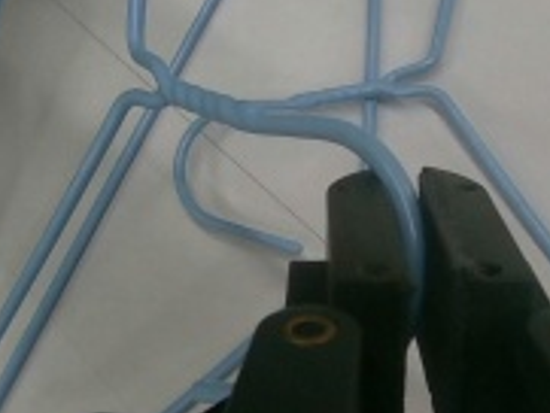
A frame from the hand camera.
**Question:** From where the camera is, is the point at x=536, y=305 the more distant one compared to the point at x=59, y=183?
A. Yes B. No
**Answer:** B

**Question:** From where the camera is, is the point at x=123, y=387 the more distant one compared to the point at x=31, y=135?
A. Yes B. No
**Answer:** B

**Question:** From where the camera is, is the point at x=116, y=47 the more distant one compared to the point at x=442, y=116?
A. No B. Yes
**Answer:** B

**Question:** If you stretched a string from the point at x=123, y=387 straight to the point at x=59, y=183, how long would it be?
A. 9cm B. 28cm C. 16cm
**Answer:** A

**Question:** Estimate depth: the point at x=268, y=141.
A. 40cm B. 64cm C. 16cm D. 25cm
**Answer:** D

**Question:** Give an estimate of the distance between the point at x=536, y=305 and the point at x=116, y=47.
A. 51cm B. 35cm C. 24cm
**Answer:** C

